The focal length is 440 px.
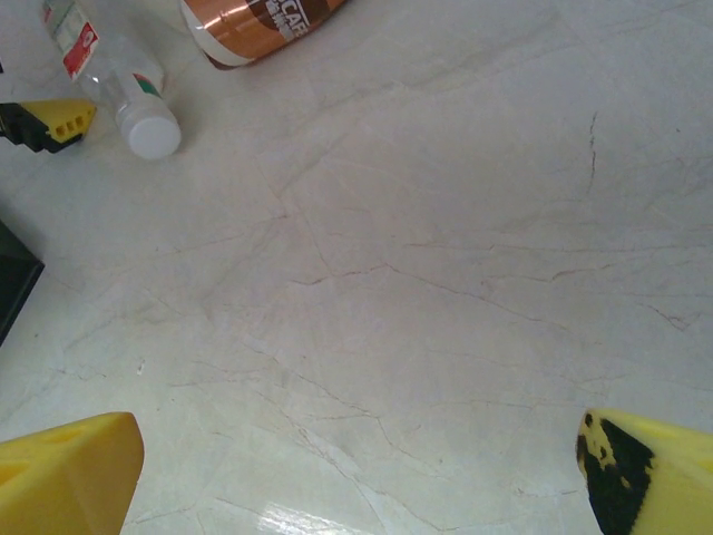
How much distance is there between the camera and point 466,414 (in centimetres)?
22.3

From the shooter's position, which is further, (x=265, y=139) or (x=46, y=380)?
(x=46, y=380)

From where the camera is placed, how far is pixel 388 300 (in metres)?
0.25

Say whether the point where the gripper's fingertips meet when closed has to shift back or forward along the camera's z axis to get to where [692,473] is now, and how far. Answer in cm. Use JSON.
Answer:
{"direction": "back", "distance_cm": 2.8}

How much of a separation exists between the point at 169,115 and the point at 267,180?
99mm

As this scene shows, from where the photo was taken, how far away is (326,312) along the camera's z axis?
0.27m

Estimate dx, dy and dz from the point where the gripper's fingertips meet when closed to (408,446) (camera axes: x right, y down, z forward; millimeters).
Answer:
(29, 59, 139)

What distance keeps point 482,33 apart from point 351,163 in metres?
0.11

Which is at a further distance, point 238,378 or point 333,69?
point 333,69

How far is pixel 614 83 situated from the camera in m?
0.23

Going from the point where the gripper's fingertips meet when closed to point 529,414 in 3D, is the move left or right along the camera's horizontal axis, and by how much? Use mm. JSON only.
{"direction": "right", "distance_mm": 85}

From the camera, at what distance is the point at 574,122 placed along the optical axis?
231 millimetres

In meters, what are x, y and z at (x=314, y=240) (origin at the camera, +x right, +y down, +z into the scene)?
(-0.024, -0.019, 0.284)

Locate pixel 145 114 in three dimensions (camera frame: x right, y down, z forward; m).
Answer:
(-0.154, -0.116, 0.326)

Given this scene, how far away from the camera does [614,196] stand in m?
0.21

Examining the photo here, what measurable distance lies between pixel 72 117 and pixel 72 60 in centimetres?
7.3

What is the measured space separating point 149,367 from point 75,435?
10.43 inches

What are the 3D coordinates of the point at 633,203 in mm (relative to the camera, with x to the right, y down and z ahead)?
(137, -32, 211)

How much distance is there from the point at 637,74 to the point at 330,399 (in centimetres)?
24.0

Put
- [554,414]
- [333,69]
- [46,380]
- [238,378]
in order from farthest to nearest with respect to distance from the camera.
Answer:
[46,380] > [333,69] > [238,378] > [554,414]

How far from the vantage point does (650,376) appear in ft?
0.64

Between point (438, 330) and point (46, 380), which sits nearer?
point (438, 330)

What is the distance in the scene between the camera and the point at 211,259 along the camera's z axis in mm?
318

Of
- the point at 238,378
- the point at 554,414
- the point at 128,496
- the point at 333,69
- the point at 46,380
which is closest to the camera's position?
the point at 128,496

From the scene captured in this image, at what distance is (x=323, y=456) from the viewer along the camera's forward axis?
251mm

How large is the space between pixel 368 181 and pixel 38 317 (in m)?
0.33

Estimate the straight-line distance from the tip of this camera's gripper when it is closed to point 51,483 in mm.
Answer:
54
